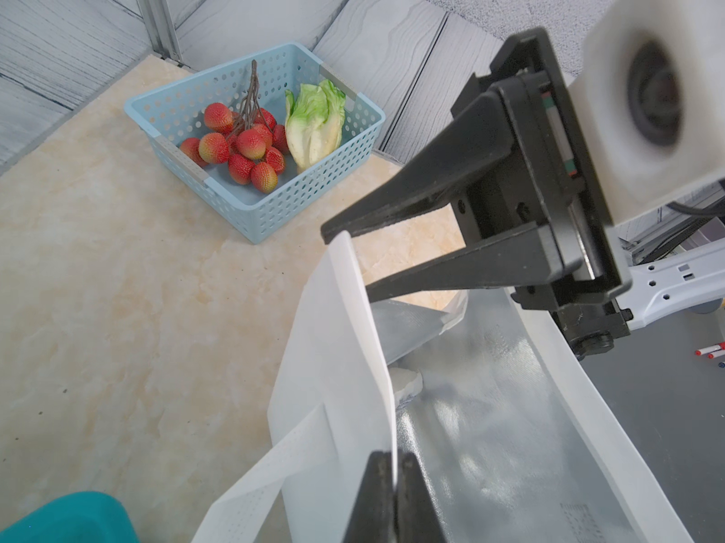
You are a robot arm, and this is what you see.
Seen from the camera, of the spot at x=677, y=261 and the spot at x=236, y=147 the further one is the spot at x=236, y=147.
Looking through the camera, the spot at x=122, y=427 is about 31 centimetres away.
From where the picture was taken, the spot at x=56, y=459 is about 29 centimetres away.
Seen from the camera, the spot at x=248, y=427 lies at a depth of 33 centimetres.
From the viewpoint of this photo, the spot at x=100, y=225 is 40 centimetres away.
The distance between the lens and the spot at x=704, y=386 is 51 centimetres.
